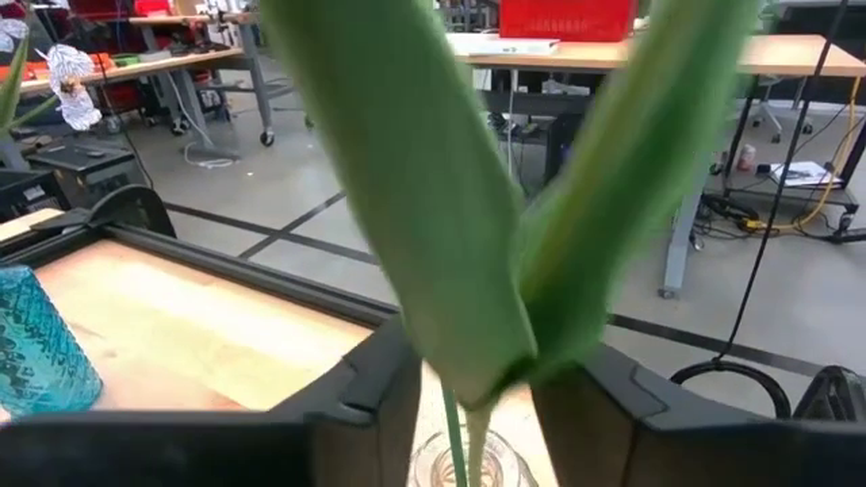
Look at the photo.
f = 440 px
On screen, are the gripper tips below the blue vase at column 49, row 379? No.
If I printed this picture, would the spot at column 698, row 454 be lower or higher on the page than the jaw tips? The spot at column 698, row 454 is lower in the picture.
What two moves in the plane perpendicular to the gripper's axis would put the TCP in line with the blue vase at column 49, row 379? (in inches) In the gripper's frame, pointing the fingers straight at the blue vase at column 49, row 379 calls for a shift of 11.4 in to the left and 5.7 in down.
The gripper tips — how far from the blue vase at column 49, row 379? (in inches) The separation between the fingertips and the blue vase at column 49, row 379 measures 14.2 in.
